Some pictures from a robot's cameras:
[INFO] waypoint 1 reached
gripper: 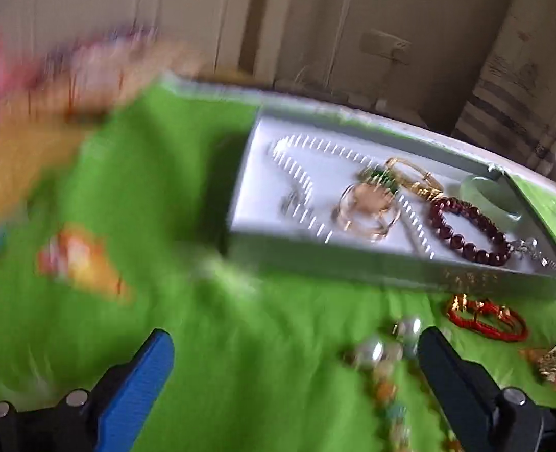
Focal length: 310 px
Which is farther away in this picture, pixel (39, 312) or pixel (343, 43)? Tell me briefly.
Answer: Farther: pixel (343, 43)
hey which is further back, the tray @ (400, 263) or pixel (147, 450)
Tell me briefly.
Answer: The tray @ (400, 263), I'd say.
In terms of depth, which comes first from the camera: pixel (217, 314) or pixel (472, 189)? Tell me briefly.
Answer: Pixel (217, 314), it seems.
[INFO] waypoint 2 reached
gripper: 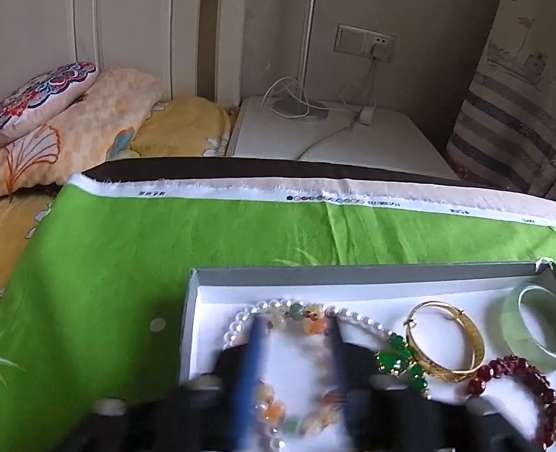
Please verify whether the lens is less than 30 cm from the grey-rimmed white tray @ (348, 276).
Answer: yes
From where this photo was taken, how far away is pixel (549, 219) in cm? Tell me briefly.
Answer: Roughly 30.6 cm.
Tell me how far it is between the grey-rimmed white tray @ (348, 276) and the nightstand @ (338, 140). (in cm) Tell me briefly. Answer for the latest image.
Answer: 57.3 cm or so.
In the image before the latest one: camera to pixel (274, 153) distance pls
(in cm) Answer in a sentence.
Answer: Its depth is about 26.4 cm.
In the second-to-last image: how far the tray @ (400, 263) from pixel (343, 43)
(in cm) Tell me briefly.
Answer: Estimated: 99.6 cm.
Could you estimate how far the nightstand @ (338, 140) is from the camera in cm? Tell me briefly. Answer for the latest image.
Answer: About 70.1 cm.
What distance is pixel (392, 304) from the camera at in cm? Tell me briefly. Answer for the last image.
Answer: Somewhere near 18.9 cm.
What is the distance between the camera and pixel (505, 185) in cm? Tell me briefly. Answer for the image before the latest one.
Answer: Somewhere near 29.6 cm.
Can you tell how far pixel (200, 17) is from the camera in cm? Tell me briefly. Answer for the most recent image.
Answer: 70.8 cm, roughly.
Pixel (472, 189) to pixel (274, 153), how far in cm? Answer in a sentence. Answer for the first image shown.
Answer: It's about 19.6 cm.
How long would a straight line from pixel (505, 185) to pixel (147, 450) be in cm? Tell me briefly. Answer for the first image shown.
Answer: Somewhere around 40.2 cm.
